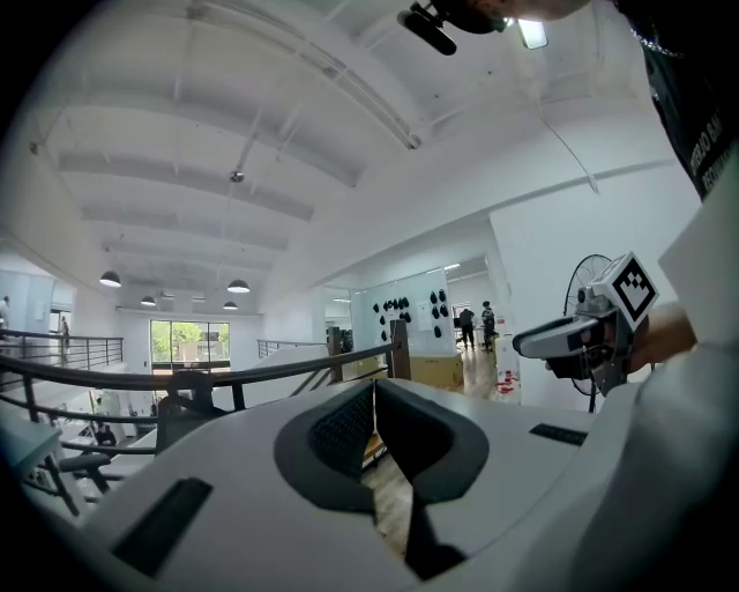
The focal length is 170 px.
Looking through the camera, the point at (470, 294) is about 5.23 m away.
Looking through the camera, the point at (371, 333) is about 4.75 m away.
Looking through the camera, the point at (245, 190) is about 2.51 m away.
Looking through the camera, the point at (232, 249) is about 3.94 m away.
Looking through the camera, the point at (456, 216) is about 1.53 m away.
Looking through the camera, the point at (276, 398) is about 2.02 m away.
Seen from the camera, the point at (468, 385) lies at a depth of 2.62 m.
